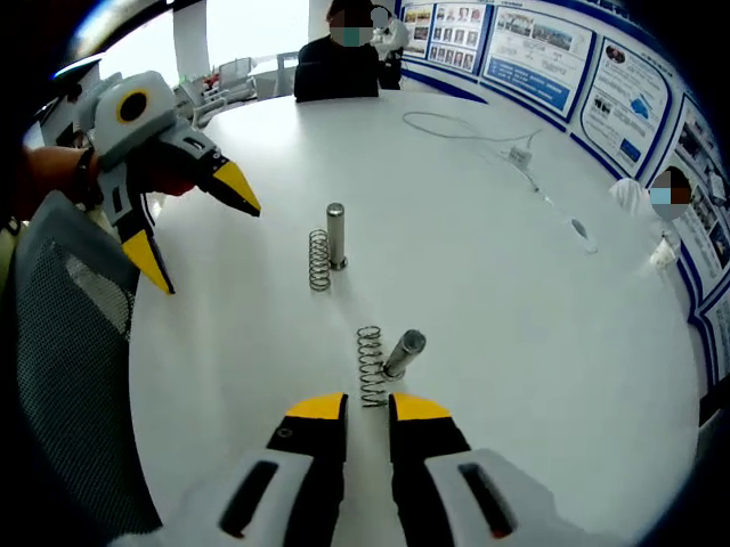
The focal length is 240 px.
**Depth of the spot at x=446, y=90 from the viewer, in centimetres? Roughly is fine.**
It's 230 cm away.

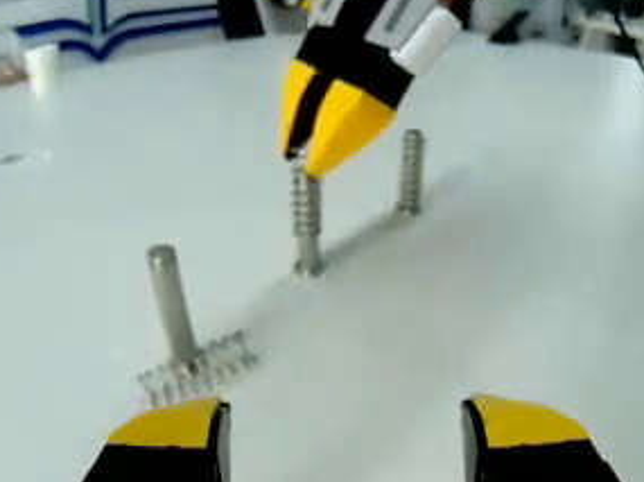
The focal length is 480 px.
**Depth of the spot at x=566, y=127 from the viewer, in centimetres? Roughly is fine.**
It's 52 cm away.

